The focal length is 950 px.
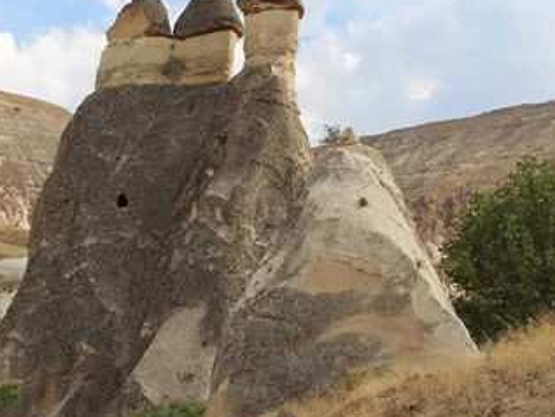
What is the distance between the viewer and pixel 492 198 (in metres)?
17.7

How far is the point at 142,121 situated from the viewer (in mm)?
19500

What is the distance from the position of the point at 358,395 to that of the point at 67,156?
1210cm

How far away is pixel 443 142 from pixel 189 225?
66165 millimetres

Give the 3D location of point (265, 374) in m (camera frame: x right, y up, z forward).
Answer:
(-0.14, -1.85, 10.61)

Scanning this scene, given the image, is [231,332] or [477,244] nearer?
[231,332]

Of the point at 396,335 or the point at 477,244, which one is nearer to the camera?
the point at 396,335

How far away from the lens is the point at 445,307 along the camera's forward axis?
35.7ft

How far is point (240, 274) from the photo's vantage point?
15.9 meters

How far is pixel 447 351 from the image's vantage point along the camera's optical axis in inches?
404

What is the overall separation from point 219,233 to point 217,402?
228 inches

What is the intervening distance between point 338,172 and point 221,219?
4.37m

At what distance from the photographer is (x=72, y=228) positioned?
18357 millimetres

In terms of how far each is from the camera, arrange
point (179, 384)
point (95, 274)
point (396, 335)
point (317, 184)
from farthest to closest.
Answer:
1. point (95, 274)
2. point (179, 384)
3. point (317, 184)
4. point (396, 335)

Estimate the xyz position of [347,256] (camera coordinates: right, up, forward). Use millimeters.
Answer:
(807, -560, 11105)

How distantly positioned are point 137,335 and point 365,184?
5.91 meters

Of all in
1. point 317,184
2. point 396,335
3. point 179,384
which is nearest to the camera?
point 396,335

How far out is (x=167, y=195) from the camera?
18.4 metres

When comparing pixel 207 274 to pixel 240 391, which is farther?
pixel 207 274

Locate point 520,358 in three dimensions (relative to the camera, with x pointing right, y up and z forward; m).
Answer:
(1.87, -1.16, 7.47)

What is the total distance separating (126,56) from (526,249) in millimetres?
9326

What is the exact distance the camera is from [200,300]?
1564 cm

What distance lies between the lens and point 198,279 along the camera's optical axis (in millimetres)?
15892
